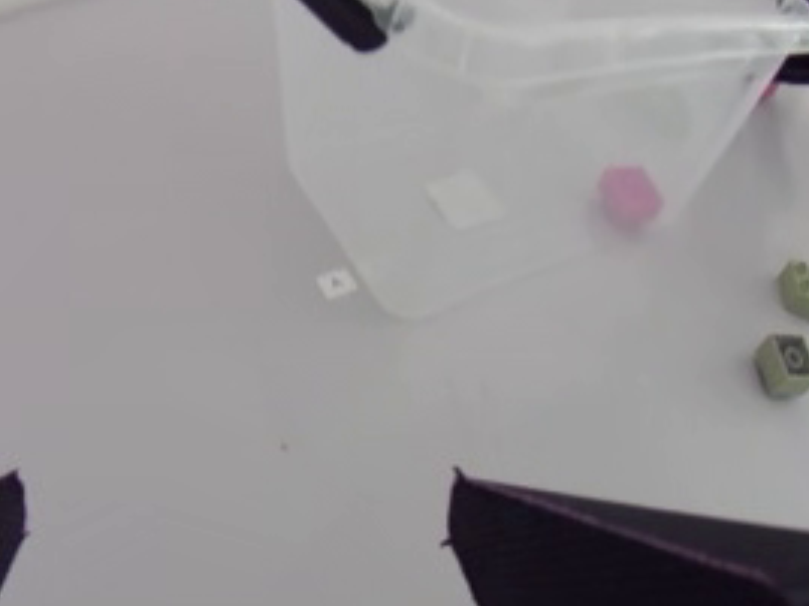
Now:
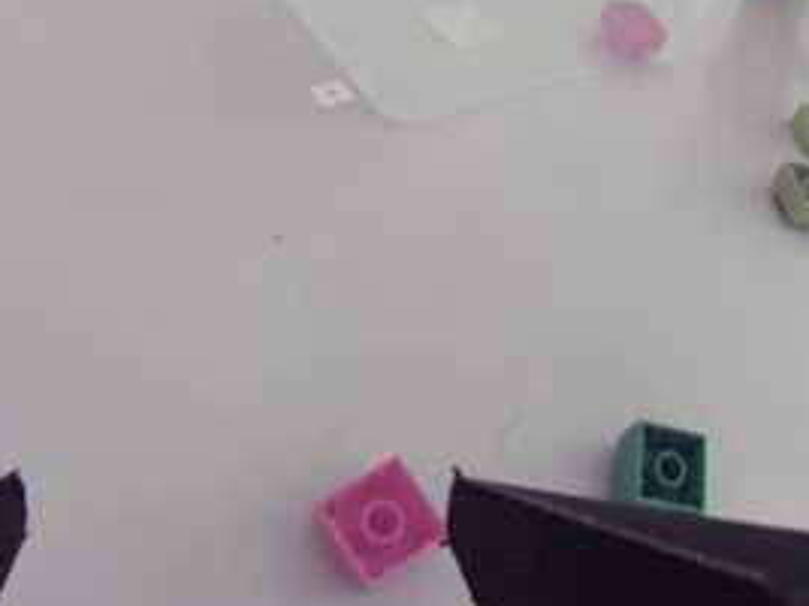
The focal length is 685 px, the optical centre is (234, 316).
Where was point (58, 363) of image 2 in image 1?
[77, 564]
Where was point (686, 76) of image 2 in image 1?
[680, 242]
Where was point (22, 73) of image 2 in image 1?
[32, 242]
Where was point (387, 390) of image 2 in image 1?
[383, 597]
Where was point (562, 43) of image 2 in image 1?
[563, 230]
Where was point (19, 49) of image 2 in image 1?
[28, 212]
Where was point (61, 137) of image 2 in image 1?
[73, 321]
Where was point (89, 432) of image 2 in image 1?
out of view
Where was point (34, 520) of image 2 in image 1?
out of view
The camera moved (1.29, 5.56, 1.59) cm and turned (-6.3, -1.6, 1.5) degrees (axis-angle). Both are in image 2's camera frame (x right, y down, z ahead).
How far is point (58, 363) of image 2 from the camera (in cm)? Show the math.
Match in image 1: (77, 564)
Lens distortion: too large to triangulate
Depth by eye ≈ 25.8 cm
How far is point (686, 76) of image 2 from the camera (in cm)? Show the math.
Match in image 1: (680, 242)
Lens distortion: too large to triangulate
Depth by eye ≈ 34.7 cm
